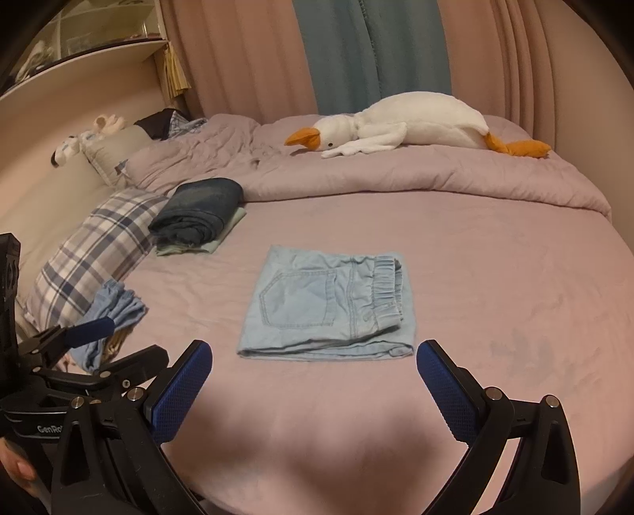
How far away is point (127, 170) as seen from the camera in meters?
0.662

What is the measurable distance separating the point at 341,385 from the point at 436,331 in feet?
0.483

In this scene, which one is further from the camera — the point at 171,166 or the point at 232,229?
the point at 171,166

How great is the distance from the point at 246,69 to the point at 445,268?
1450 millimetres

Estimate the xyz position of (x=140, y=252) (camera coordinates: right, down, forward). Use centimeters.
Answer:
(-50.7, -4.4, 56.9)

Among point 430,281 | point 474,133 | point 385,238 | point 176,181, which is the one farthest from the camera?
point 176,181

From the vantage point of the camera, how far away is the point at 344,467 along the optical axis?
201mm

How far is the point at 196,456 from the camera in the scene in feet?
0.723

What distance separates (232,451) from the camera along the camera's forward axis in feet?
0.746

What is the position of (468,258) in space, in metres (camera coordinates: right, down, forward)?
(0.274, -0.016, 0.378)

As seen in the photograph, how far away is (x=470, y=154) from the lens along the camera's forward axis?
55.4 cm

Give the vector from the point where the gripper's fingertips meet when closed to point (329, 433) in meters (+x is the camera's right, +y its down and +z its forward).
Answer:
(0.014, 0.156, 0.106)

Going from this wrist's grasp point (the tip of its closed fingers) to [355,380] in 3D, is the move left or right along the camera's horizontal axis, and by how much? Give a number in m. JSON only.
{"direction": "right", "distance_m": 0.048}

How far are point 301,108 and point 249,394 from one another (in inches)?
54.02

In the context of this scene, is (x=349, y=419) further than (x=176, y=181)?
No

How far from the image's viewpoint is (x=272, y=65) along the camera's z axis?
3.259ft

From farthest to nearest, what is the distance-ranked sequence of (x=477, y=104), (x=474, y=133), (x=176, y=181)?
(x=477, y=104)
(x=176, y=181)
(x=474, y=133)

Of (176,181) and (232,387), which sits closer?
(232,387)

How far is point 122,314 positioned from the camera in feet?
1.181

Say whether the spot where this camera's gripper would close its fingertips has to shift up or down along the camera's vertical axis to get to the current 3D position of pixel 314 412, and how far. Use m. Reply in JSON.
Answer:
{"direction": "down", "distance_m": 0.139}

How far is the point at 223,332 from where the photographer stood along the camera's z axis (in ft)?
1.218

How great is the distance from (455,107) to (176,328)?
3.203 ft

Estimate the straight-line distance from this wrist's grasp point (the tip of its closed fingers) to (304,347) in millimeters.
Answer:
202

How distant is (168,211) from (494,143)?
3.206 ft

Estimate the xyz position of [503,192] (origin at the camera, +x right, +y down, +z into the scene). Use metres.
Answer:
(0.495, -0.198, 0.484)

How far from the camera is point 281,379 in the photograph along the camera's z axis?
29.8 cm

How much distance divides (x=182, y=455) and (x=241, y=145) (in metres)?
1.127
